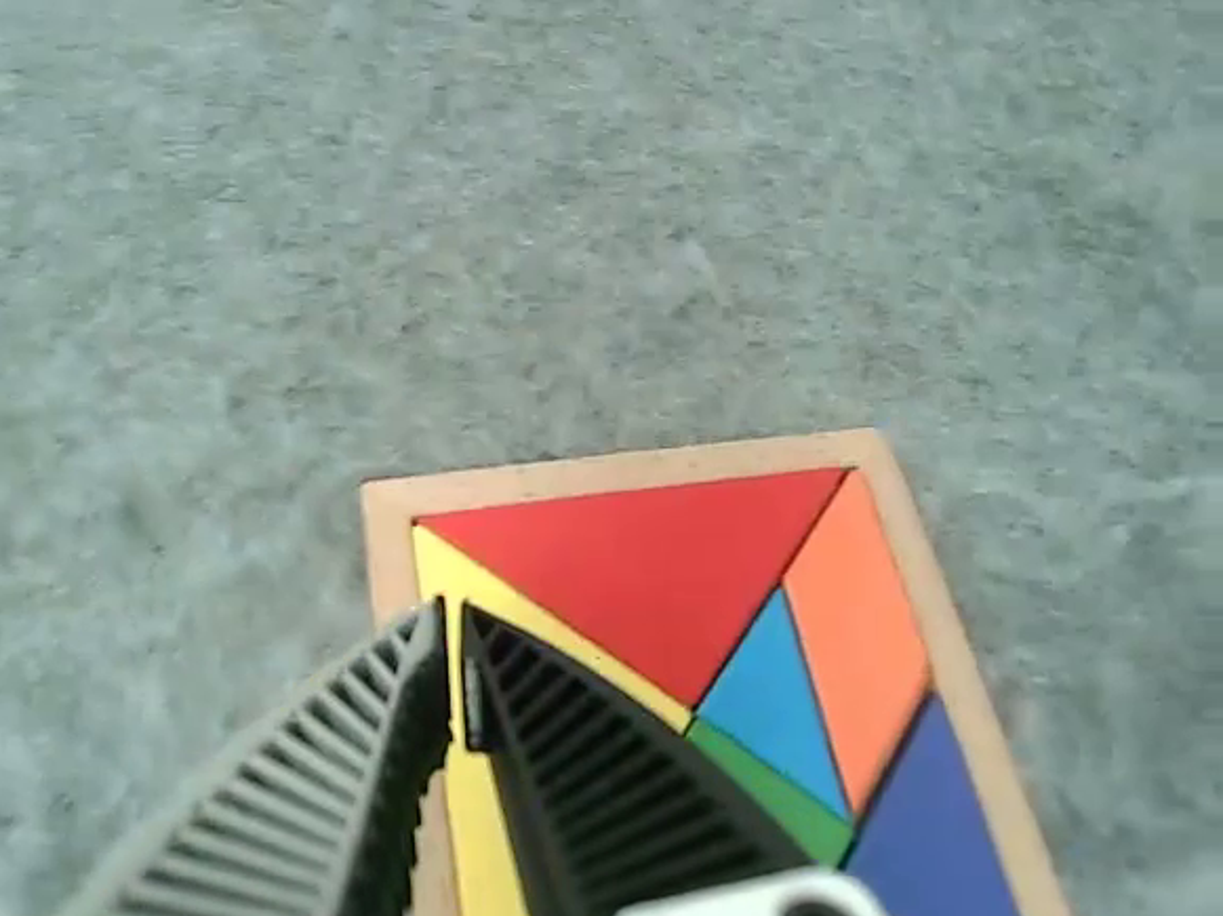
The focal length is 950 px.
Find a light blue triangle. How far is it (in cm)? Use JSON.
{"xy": [763, 700], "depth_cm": 18.8}
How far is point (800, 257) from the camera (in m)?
0.257
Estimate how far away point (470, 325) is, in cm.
24.0
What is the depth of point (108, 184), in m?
0.254
